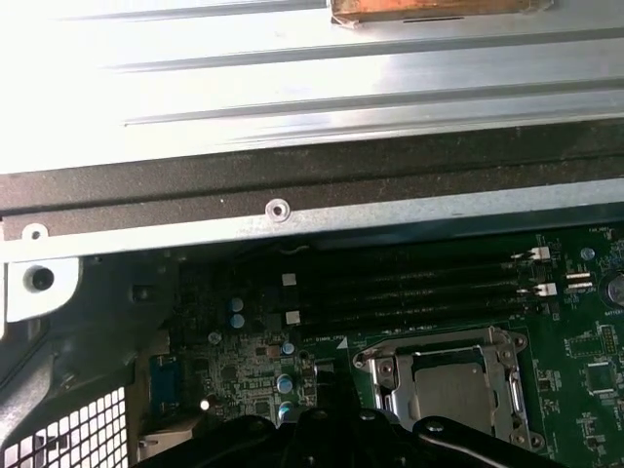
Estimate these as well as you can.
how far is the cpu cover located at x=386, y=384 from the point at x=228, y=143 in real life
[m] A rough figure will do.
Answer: Approximately 0.18 m.
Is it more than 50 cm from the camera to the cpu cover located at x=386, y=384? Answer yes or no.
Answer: no
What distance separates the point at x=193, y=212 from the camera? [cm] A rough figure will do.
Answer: About 8 cm.
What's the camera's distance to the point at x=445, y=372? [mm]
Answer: The point at x=445, y=372 sits about 213 mm away.
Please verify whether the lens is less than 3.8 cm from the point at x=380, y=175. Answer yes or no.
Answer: no
